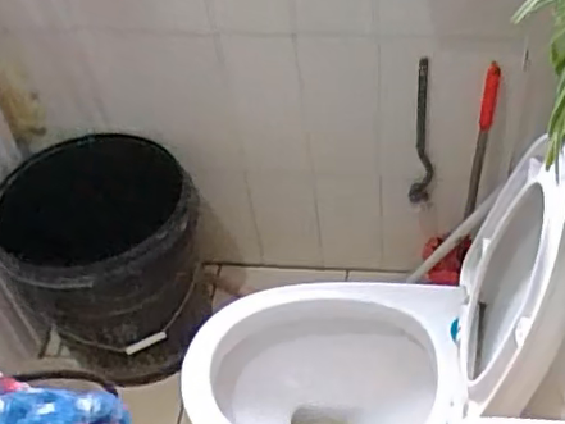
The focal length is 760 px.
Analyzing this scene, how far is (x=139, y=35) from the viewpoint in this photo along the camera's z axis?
5.009 feet

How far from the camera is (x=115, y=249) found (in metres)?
1.452

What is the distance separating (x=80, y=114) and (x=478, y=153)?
2.716 feet

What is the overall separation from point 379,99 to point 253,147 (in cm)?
29.6

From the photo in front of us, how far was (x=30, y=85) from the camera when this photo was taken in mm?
1612

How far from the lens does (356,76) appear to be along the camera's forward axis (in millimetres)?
1461

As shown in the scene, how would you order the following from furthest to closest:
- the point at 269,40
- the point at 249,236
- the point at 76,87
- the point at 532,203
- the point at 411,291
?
the point at 249,236 → the point at 76,87 → the point at 269,40 → the point at 411,291 → the point at 532,203

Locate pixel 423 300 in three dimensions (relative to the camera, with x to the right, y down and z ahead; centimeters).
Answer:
(23.0, 14.4, 122.1)

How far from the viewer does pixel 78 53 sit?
1.581m

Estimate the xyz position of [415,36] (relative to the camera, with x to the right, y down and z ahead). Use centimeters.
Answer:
(23.4, -30.8, 133.7)

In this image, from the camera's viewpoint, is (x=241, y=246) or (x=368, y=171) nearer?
(x=368, y=171)

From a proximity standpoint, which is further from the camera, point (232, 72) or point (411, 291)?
point (232, 72)

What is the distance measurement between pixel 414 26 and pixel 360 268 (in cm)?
67.7

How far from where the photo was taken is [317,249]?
1.809 meters

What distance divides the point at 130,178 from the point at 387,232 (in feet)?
1.873

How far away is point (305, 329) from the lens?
138.0 centimetres

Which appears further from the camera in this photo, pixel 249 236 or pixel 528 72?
pixel 249 236

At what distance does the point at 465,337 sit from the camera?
3.773 ft

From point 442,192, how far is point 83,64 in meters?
0.766

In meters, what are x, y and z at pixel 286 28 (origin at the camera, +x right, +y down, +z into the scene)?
(0.009, -0.337, 1.431)

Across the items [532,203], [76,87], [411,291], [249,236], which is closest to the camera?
[532,203]

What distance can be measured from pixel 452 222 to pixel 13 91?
37.34 inches

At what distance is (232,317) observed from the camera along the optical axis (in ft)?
4.173
